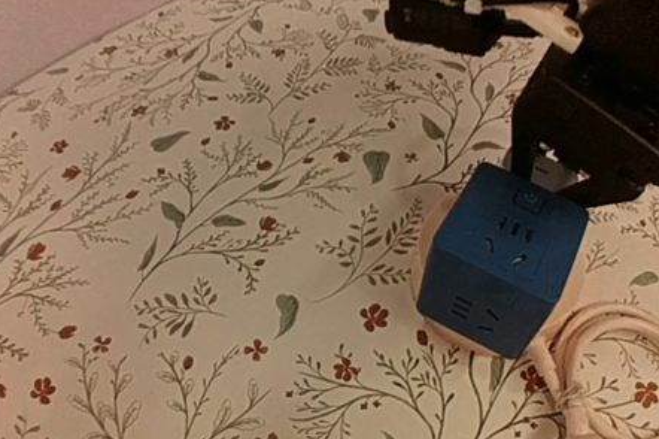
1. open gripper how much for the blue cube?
~57 mm
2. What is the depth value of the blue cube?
~204 mm
